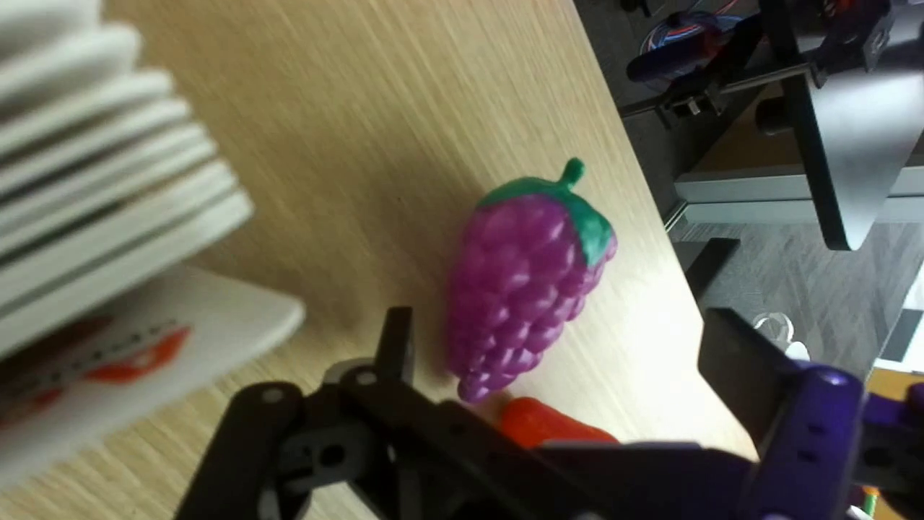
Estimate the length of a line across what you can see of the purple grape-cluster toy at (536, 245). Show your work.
Physical size ~ 7.8 cm
Edge pixels: (456, 375), (583, 170)
Size in the image = sqrt((583 - 456)**2 + (375 - 170)**2) = 241 px
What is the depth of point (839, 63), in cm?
30.2
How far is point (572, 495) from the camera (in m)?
0.073
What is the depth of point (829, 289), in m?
2.280
